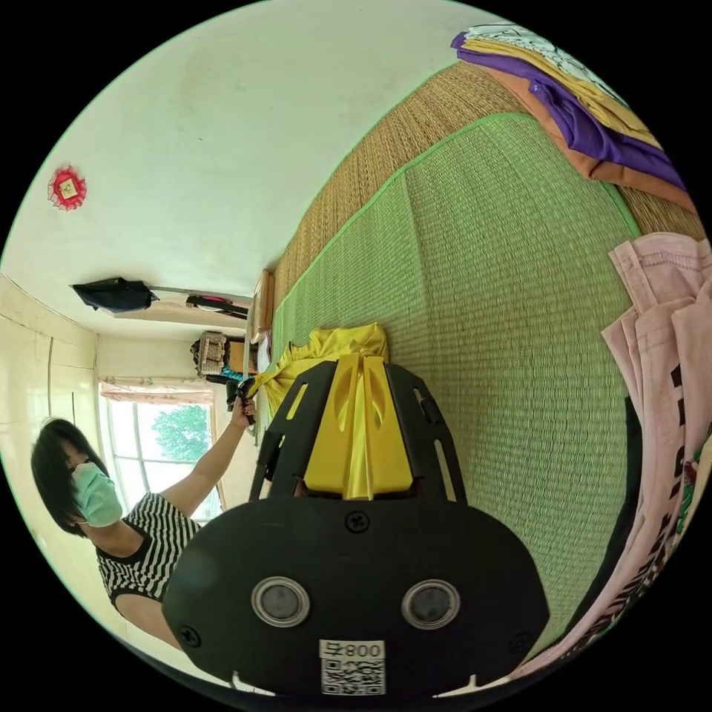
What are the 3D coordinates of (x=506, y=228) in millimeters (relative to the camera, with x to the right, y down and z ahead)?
(130, -118, 132)

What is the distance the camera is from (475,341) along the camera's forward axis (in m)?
0.164

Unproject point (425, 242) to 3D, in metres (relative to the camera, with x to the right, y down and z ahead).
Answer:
(0.075, -0.136, 0.207)

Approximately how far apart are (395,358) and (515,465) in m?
0.170

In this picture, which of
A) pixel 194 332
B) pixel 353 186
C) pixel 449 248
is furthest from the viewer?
pixel 194 332

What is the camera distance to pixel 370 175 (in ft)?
1.014

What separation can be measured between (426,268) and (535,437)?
19.1cm

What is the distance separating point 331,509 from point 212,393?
11.009 feet

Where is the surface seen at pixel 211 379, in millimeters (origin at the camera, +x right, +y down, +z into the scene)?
(-2065, 232, 2477)

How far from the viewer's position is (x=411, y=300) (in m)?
0.226

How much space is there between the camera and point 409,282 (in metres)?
0.228

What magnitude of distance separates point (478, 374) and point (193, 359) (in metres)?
3.195

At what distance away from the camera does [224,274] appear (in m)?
0.967

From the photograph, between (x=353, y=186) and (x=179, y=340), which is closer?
(x=353, y=186)

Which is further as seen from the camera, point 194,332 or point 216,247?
point 194,332

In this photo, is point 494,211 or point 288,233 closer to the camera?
point 494,211

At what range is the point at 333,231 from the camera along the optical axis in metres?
0.423

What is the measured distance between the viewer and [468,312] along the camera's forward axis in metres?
0.171

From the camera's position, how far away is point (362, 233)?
324 mm

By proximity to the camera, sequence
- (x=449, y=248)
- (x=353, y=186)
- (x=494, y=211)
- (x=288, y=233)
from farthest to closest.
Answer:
1. (x=288, y=233)
2. (x=353, y=186)
3. (x=449, y=248)
4. (x=494, y=211)

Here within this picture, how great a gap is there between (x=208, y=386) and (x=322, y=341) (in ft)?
9.990

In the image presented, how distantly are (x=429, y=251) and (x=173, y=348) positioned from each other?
3.489 metres

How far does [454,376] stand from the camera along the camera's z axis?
0.181m
